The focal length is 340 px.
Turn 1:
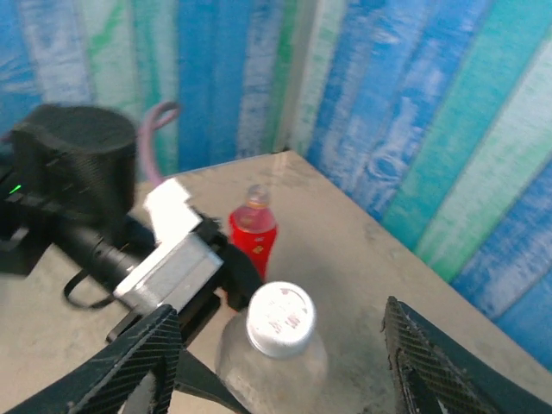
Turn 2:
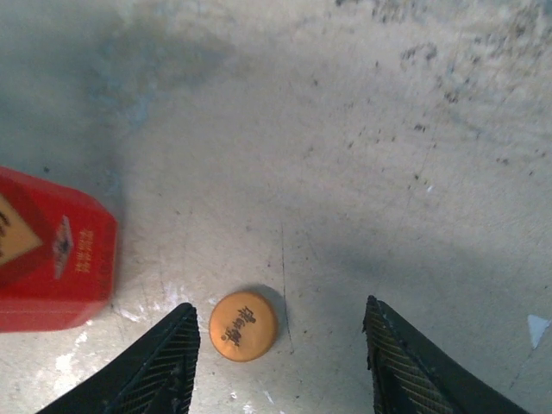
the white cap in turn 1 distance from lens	14.6 cm
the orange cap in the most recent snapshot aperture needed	3.0 cm
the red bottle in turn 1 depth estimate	42.4 cm
